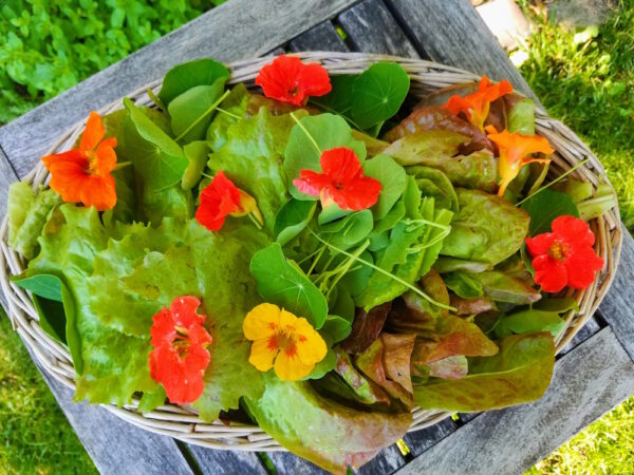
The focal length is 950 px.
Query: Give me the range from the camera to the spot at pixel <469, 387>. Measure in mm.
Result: Roughly 613 millimetres.
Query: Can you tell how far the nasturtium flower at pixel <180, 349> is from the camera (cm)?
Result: Roughly 54.7 centimetres.
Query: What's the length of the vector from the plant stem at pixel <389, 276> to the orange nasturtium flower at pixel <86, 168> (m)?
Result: Roughly 0.201 metres.
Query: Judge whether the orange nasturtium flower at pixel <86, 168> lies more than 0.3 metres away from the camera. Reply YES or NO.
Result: YES.
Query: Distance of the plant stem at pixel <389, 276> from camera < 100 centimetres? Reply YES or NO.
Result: YES.
